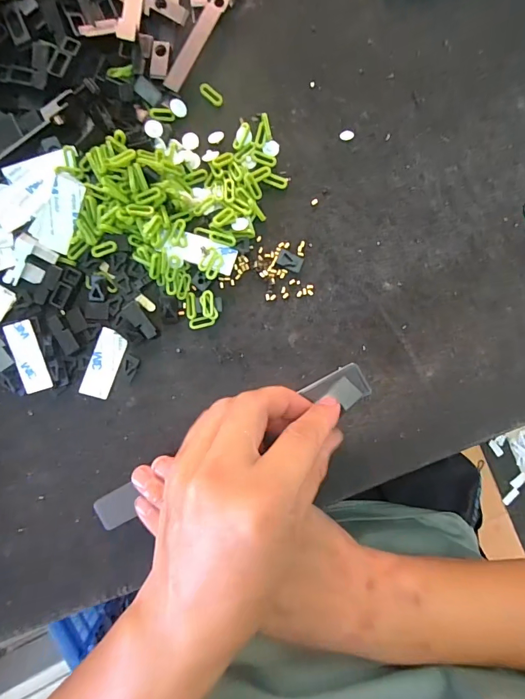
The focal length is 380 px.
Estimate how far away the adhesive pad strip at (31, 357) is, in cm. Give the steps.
Opposite edges: (15, 322), (40, 391)
True size ≈ 5.4 cm
Apparent size = √((40 − 15)² + (391 − 322)²) = 73 px
Distance = focal length × true size / apparent size = 380 × 5.4 / 73 = 28.1 cm
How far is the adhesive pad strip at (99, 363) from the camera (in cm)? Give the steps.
Opposite edges: (116, 332), (92, 397)
True size ≈ 5.1 cm
Apparent size = √((116 − 92)² + (397 − 332)²) = 69 px
Distance = focal length × true size / apparent size = 380 × 5.1 / 69 = 28.1 cm
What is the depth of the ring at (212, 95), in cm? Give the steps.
Opposite edges: (200, 85), (222, 105)
True size ≈ 2.2 cm
Apparent size = √((222 − 200)² + (105 − 85)²) = 30 px
Distance = focal length × true size / apparent size = 380 × 2.2 / 30 = 27.9 cm
